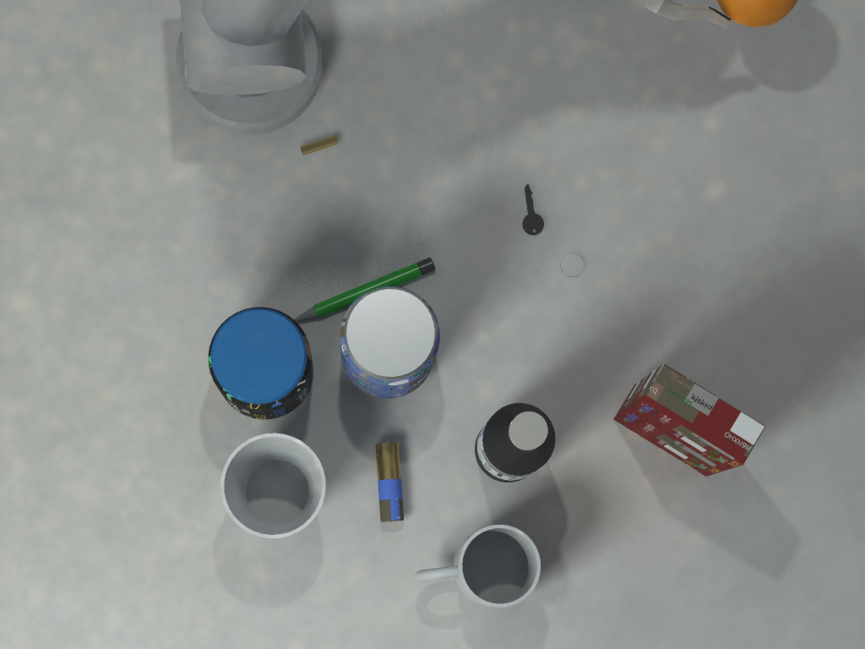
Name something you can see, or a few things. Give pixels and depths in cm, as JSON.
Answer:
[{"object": "marker", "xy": [355, 292], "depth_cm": 190.7}]

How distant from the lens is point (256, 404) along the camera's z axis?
1.784 metres

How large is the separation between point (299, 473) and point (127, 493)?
0.154 meters

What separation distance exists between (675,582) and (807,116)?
0.448 metres

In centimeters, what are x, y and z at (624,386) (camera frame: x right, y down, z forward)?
(17.5, 5.6, 191.9)

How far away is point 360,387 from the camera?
1881 millimetres

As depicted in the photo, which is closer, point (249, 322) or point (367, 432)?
point (249, 322)

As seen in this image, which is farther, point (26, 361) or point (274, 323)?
point (26, 361)

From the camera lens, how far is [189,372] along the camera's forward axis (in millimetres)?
1905

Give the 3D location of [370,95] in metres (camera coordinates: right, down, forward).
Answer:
(-0.057, -0.211, 1.943)

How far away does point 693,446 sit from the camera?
5.871 feet

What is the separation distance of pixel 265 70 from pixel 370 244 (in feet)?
0.791

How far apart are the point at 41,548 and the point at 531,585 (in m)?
0.440

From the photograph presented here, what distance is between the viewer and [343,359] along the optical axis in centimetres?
183.8

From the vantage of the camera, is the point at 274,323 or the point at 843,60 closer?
the point at 274,323

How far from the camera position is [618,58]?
6.419ft

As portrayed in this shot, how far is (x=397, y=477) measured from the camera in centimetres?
188.2

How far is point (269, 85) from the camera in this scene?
5.900 ft
